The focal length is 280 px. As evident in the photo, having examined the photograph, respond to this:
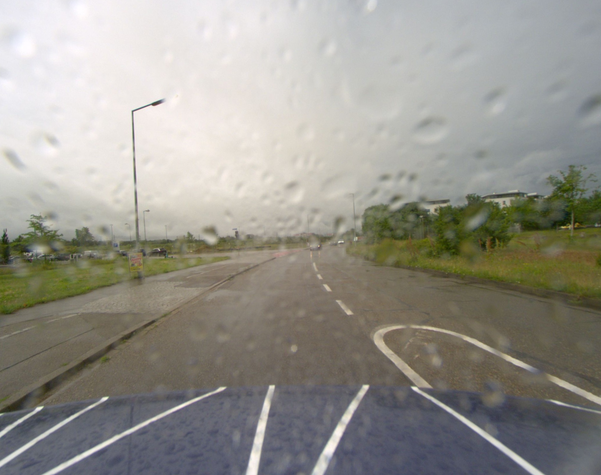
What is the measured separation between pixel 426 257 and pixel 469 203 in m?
51.5

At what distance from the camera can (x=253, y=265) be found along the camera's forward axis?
18.9 m

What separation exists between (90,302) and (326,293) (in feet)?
24.4

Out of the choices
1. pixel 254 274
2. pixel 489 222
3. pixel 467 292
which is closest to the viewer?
pixel 467 292

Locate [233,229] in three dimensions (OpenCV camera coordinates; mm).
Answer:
(-9573, -1045, 38042)

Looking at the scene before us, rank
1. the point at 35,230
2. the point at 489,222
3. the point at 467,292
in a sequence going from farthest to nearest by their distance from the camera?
the point at 35,230, the point at 489,222, the point at 467,292

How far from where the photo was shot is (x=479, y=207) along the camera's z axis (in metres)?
59.1

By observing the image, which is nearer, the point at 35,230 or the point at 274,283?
the point at 274,283

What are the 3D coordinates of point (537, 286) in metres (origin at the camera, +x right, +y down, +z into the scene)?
(6.36, 1.35, 8.26)

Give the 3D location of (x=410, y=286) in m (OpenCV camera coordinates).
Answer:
(3.66, 1.69, 9.87)

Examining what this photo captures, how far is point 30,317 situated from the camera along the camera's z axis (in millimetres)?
6209

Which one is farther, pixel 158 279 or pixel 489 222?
pixel 489 222

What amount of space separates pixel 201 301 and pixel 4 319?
4590 millimetres

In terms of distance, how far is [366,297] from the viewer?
8186mm

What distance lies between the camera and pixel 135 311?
666cm

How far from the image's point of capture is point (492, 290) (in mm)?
9269

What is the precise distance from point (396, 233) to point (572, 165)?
165 feet

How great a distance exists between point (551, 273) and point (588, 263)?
2542 mm

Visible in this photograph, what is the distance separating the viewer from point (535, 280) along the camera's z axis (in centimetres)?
931

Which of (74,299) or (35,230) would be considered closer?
(74,299)

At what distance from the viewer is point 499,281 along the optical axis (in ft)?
31.0

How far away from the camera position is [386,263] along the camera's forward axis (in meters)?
19.1

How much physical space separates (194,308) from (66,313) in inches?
125
